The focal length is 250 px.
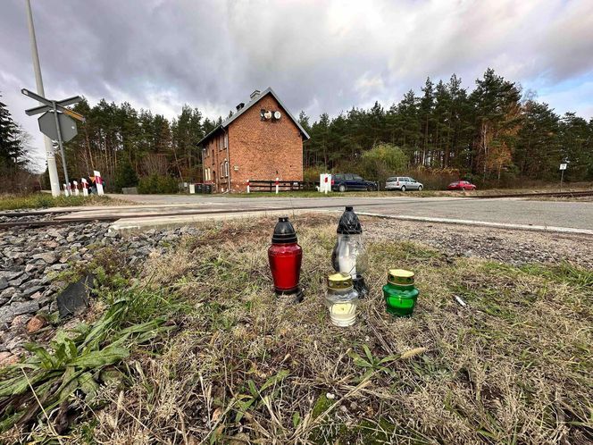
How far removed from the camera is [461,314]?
52.9 inches

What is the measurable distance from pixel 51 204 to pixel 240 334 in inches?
365

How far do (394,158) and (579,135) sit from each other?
40919 millimetres

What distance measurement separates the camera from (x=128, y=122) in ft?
133

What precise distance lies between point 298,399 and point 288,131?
25.1 m

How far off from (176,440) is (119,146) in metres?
51.8

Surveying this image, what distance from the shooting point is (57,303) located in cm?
178

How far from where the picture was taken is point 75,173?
124 ft

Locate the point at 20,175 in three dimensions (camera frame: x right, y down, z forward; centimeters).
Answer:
(-1630, -277, 1484)

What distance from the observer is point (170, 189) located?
26.2m

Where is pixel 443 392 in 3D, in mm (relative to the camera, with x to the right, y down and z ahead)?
(501, 580, 857)

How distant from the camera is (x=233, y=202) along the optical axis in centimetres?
905

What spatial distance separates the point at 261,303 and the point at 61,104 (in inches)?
386

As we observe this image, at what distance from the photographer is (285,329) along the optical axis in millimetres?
1252

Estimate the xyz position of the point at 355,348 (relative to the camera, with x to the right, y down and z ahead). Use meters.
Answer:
(0.27, 0.57, 1.14)

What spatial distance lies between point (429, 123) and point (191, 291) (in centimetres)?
4527

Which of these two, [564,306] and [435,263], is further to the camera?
[435,263]

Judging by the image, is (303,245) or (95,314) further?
(303,245)

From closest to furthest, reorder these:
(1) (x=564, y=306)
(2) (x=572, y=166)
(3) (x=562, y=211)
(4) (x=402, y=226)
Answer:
(1) (x=564, y=306) → (4) (x=402, y=226) → (3) (x=562, y=211) → (2) (x=572, y=166)

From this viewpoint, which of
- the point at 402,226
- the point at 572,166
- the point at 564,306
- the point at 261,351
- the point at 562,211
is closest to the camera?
the point at 261,351

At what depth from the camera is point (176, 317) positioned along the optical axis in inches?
53.9

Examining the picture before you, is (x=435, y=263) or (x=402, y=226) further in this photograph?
(x=402, y=226)

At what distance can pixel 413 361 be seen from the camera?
3.39 feet
